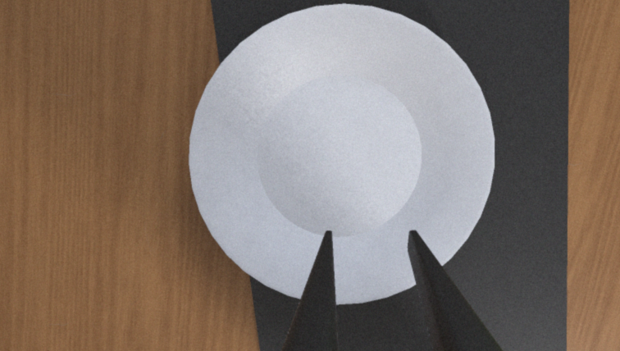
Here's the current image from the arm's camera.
Input: So how far away from us is the plate located at (341, 149) in this picture? Tell me briefly.
Output: Maybe 33.4 cm.
Input: So how far away from us is the spot at (221, 36) in this picture? Tell me briefly.
Output: Maybe 32.3 cm.
Input: So how far away from us is the spot at (553, 339) in this picture? Tell me briefly.
Output: Maybe 36.7 cm.
Input: So how far away from us is the spot at (74, 312) in this picture? Tell me briefly.
Output: Maybe 36.7 cm.
Input: So how far away from us is the spot at (246, 33) in this picture? Tell me briefly.
Output: Maybe 32.2 cm.
Input: So how far away from us is the spot at (218, 166) in this picture? Tell me briefly.
Output: Maybe 32.6 cm.
